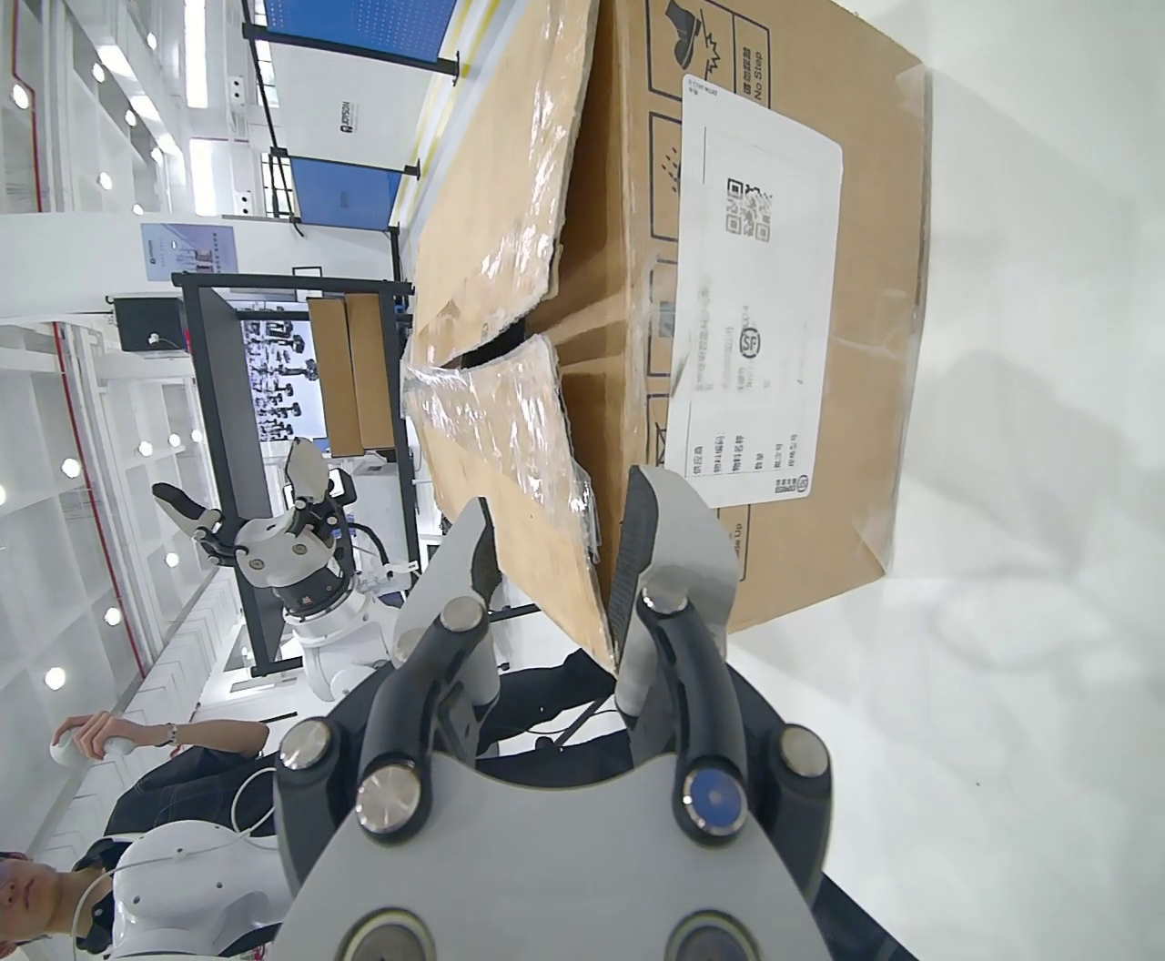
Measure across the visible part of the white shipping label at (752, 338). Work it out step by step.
Real size ≈ 13.0 cm
Endpoints: (745, 504), (764, 106)
Size in the image = √((764 − 745)² + (504 − 106)²) = 398 px
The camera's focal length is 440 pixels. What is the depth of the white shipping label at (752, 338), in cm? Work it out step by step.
Depth = focal length × real size / size in the image = 440 × 13.0 / 398 = 14.4 cm
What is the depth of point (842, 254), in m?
0.160
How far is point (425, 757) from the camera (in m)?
0.060
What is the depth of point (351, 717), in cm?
7.0
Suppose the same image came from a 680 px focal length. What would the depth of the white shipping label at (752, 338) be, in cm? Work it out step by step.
Depth = focal length × real size / size in the image = 680 × 13.0 / 398 = 22.2 cm
